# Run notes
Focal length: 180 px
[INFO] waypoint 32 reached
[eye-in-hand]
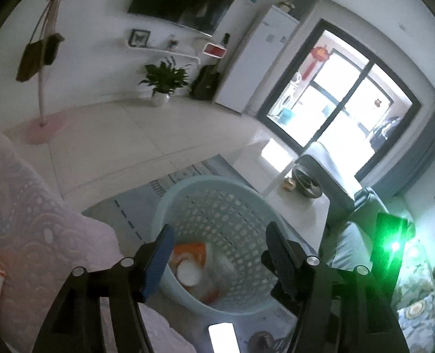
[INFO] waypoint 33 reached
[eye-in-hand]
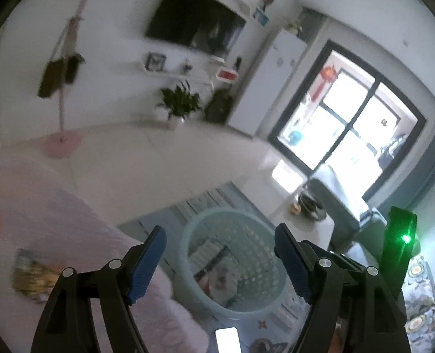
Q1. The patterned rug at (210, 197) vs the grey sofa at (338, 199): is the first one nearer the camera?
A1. Yes

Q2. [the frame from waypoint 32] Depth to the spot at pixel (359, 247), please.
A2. The camera is 93.0 cm from the spot at pixel (359, 247).

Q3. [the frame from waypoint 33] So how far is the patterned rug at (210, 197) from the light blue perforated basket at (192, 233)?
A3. About 46.1 cm apart.

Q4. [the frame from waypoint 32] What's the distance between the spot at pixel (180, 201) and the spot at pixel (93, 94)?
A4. Estimated: 158.1 cm.

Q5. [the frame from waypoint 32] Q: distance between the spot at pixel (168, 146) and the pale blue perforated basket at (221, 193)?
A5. They're about 109.8 cm apart.

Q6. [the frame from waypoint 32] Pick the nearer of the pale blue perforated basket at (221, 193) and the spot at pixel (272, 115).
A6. Looks like the pale blue perforated basket at (221, 193).

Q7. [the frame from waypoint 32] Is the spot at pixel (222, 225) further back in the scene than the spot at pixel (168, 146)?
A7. No

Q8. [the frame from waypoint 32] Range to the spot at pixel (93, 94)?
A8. Estimated at 119.5 cm.

